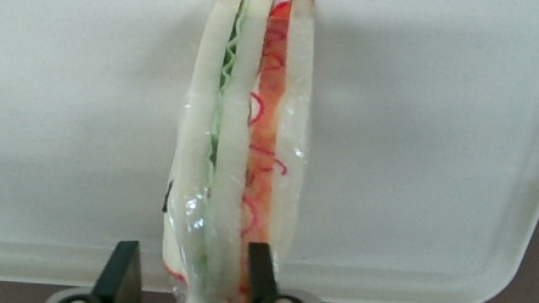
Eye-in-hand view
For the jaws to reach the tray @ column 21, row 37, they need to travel 9 centimeters left, 8 centimeters up and 8 centimeters forward.
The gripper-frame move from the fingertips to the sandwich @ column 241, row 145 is 2 centimeters right, 4 centimeters up and 1 centimeter forward.
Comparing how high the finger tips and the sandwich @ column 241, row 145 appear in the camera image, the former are lower.
